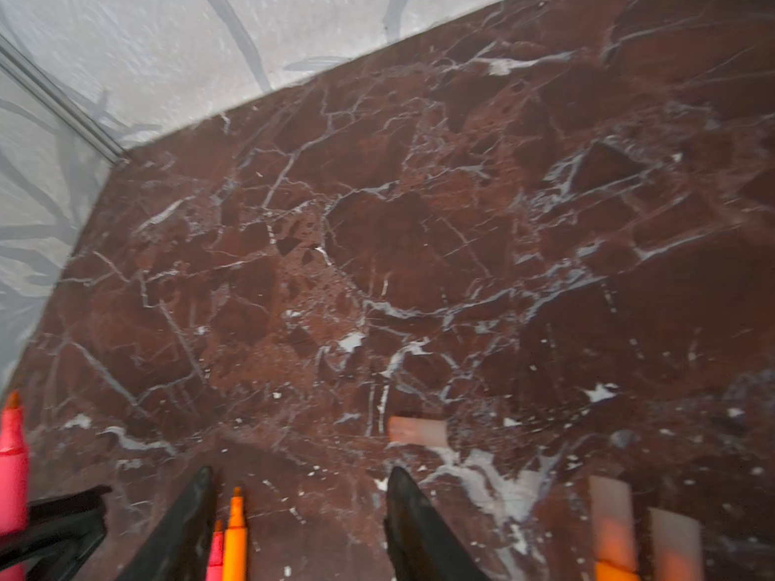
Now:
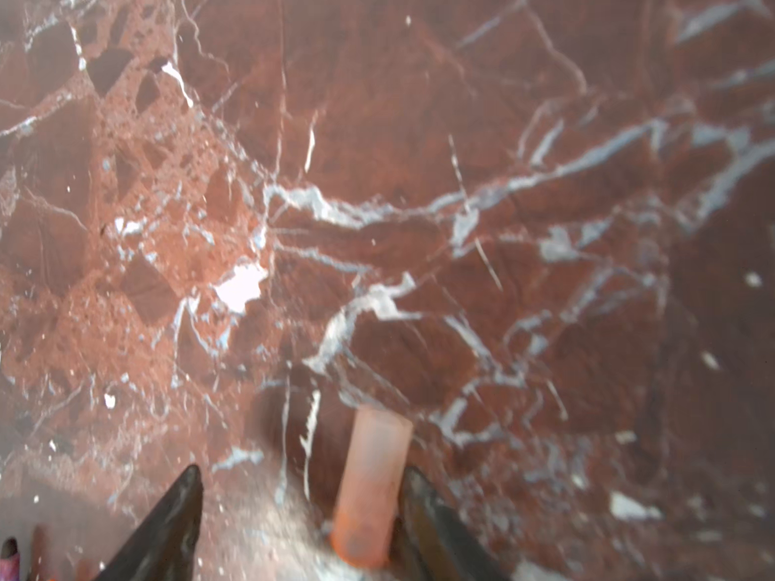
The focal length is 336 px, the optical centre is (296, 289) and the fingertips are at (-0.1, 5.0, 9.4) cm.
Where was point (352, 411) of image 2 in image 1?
[402, 393]
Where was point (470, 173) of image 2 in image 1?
[449, 301]
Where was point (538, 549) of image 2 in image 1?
[479, 443]
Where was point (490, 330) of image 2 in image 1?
[458, 358]
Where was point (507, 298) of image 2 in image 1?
[464, 346]
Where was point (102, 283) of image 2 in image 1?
[276, 339]
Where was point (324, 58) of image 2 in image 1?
[391, 254]
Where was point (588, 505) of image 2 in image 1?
[496, 423]
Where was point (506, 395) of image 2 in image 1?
[465, 383]
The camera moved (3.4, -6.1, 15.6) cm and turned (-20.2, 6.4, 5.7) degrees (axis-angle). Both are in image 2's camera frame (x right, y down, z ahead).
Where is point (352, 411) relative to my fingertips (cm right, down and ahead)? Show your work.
Same point in image 1: (402, 393)
Lens distortion: small
With the camera's turn undone = (402, 393) rotated by (20.2, -6.4, -5.7) degrees = (362, 262)
Disparity in y = 262 - 411 = -149 px
Pixels from centre = 262 - 289 = -27 px
Depth = (focal length * move down - pixels from centre * move ahead) / disparity = (336 * (-6.1) - (-27) * 15.6) / (-149) = (-2049.6 - (-421.2)) / (-149) = -1628.4 / (-149) = 10.9 cm
Right of the camera ~ 1.9 cm
Down from the camera ~ 3.7 cm
Offset = (right, down, depth) - fingertips = (1.9, 3.7, 10.9) - (-0.1, 5.0, 9.4) = (2.0, -1.3, 1.5) cm
Between the fingers? no
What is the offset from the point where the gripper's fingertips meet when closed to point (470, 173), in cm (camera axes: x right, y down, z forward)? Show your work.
Same point in image 1: (449, 301)
Lens distortion: small
With the camera's turn undone = (449, 301) rotated by (20.2, -6.4, -5.7) degrees = (407, 167)
Disparity in x = 407 - 470 = -63 px
Pixels from centre = 407 - 296 = 111 px
Depth = (focal length * move right - pixels from centre * move ahead) / disparity = (336 * 3.4 - 111 * 15.6) / (-63) = (1142.4 - 1731.6) / (-63) = -589.2 / (-63) = 9.4 cm
Right of the camera ~ 4.9 cm
Down from the camera ~ -3.0 cm
Offset = (right, down, depth) - fingertips = (4.9, -3.0, 9.4) - (-0.1, 5.0, 9.4) = (5.0, -8.0, 0.0) cm
Between the fingers? no
